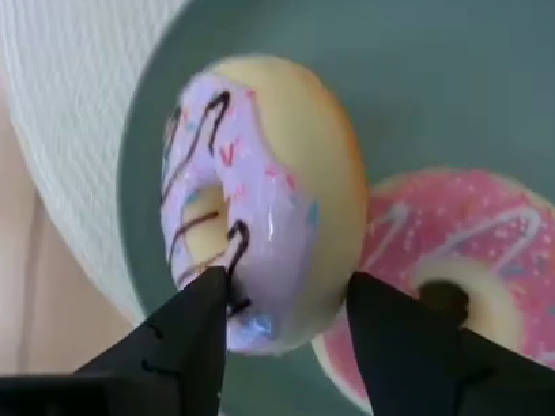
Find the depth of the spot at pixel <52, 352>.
Roughly 20.0 cm.
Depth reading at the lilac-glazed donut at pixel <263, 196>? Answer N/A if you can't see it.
Roughly 9.9 cm.
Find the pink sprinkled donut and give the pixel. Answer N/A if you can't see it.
<494, 290>
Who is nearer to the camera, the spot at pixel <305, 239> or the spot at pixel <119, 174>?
The spot at pixel <305, 239>.
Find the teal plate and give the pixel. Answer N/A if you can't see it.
<494, 74>
